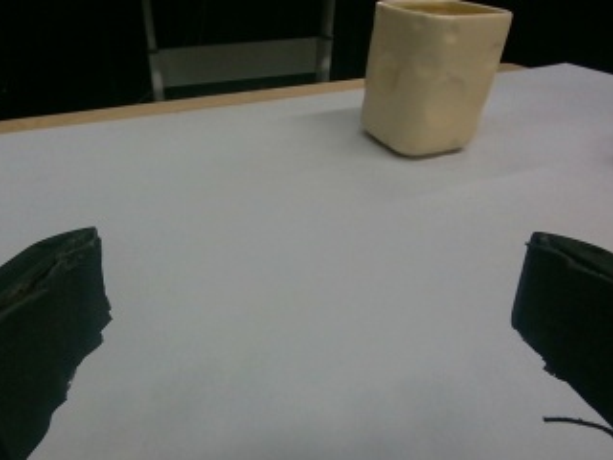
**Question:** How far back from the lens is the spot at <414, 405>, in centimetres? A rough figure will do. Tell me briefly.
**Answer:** Looking through the camera, the spot at <414, 405> is about 18 centimetres away.

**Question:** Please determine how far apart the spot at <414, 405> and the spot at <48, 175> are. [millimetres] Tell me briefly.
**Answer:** The Euclidean distance from the spot at <414, 405> to the spot at <48, 175> measures 300 millimetres.

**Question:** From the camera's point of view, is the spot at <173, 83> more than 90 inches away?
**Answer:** No

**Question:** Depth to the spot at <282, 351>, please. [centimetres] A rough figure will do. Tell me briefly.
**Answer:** In this image, the depth of the spot at <282, 351> is roughly 19 centimetres.

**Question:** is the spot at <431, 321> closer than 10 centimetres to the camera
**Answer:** No

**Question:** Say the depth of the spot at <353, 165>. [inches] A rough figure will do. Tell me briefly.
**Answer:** From the lens, the spot at <353, 165> is about 14 inches away.

